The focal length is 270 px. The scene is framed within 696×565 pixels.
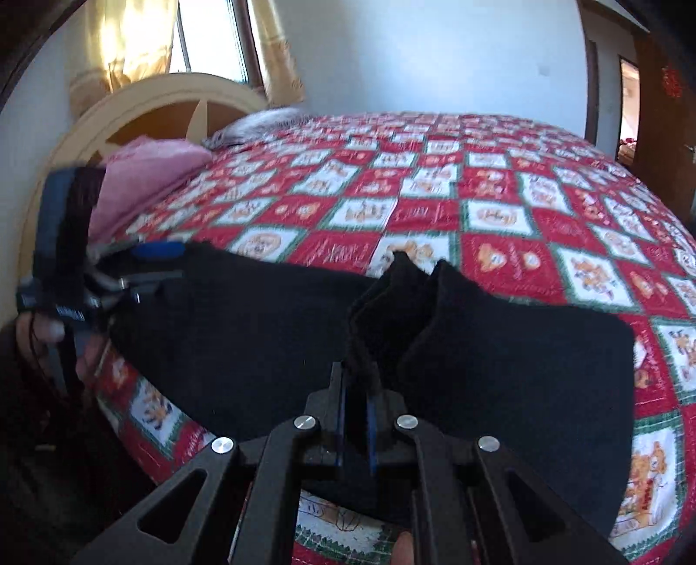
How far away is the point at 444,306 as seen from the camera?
0.543ft

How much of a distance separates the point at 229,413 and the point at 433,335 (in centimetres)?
14.7

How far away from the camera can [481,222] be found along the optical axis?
26.9cm

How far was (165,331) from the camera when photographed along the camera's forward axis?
21.4 centimetres

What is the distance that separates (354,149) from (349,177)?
0.597 ft

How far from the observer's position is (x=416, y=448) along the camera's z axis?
6.6cm

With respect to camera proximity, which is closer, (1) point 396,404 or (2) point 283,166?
(1) point 396,404

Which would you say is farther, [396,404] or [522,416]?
[522,416]

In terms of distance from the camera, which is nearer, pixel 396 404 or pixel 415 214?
pixel 396 404

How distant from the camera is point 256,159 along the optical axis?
65.7cm

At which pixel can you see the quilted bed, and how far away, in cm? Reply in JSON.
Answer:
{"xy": [500, 208], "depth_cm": 28.8}

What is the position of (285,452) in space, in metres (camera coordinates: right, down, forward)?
(-0.019, 0.043, 0.065)

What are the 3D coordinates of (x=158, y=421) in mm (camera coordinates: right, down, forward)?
(-163, 104, 166)

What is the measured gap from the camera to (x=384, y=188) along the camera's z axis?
382 mm

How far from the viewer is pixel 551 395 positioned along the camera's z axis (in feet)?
0.400

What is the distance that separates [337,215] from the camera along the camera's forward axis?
333 millimetres

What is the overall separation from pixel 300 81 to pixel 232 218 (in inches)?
70.20

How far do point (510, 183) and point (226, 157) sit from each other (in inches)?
36.21
